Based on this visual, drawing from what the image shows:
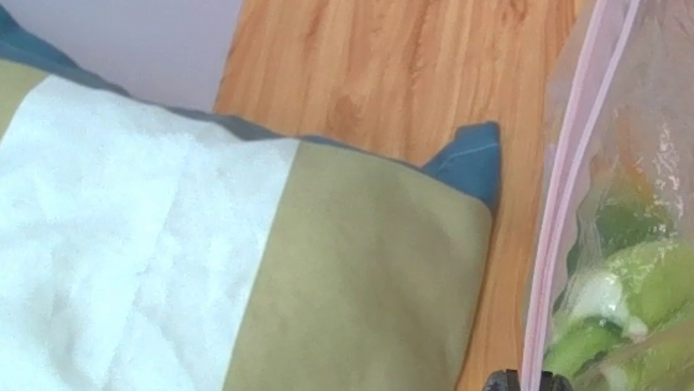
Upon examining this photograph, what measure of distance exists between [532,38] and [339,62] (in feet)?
0.556

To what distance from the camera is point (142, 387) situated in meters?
0.391

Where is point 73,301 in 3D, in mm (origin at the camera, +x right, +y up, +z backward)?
(-123, -51, -406)

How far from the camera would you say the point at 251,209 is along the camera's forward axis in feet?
1.449

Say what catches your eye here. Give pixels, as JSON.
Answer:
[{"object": "pink zipper", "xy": [591, 88]}]

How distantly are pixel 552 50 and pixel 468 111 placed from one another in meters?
0.074

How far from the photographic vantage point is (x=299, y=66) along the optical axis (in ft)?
2.328

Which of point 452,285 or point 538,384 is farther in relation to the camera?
point 452,285

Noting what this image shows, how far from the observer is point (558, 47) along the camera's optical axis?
568 mm

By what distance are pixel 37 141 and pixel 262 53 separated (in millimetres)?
317

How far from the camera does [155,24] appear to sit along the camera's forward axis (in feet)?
2.323

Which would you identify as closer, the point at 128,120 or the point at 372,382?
the point at 372,382

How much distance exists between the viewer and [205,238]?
0.430 m

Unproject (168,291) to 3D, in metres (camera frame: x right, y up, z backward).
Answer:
(-0.083, -0.047, -0.414)

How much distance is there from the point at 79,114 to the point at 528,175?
0.264 meters

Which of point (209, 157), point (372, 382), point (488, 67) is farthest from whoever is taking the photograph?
point (488, 67)

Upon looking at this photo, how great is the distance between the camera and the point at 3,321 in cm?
39.5

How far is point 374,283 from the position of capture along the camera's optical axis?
1.457 ft
